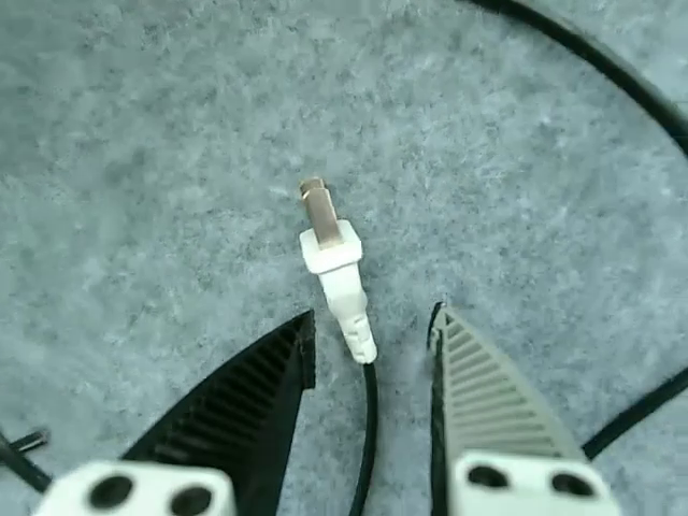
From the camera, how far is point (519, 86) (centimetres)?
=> Close to 12.6 centimetres.
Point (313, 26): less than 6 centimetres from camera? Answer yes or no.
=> No.
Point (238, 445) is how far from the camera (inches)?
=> 3.4 inches or so.
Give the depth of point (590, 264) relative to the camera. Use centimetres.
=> Estimated at 14.0 centimetres.
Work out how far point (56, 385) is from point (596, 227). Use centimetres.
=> About 17.2 centimetres apart.
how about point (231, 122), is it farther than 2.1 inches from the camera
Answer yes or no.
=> Yes.
